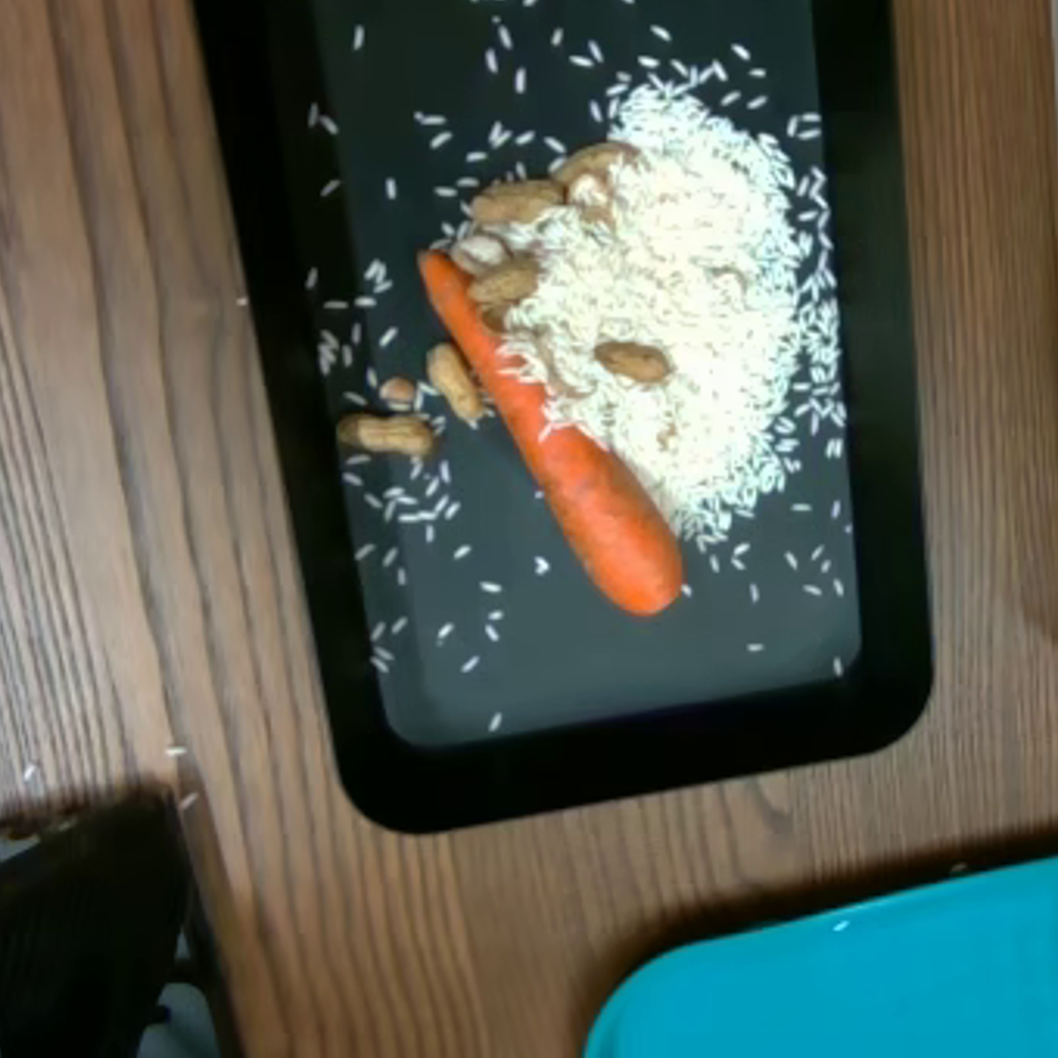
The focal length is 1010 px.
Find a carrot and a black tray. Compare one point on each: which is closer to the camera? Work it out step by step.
Carrot: pixel (617, 533), depth ≈ 31.2 cm
Black tray: pixel (611, 704), depth ≈ 34.6 cm
Comparison: 31.2 < 34.6
Closer to the camera: carrot
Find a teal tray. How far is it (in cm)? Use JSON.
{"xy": [963, 966], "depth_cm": 39.0}
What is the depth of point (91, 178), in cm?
28.8
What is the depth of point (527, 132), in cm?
30.4
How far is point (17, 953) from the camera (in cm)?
7.1
